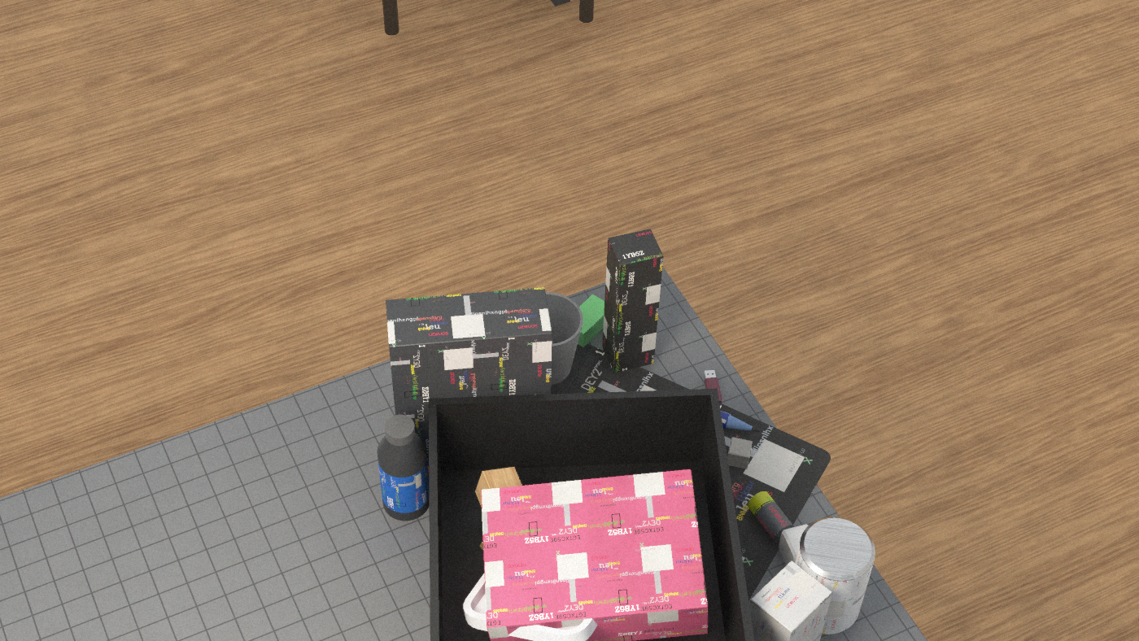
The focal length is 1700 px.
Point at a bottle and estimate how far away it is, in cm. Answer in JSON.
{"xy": [403, 470], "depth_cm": 173.3}
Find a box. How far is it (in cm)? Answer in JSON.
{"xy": [631, 299], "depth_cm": 184.9}
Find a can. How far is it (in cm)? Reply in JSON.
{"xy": [838, 566], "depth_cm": 164.8}
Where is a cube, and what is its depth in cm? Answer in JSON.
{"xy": [739, 452], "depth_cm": 184.1}
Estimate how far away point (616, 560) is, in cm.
163.7
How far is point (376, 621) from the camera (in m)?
1.723
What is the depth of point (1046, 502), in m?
2.612
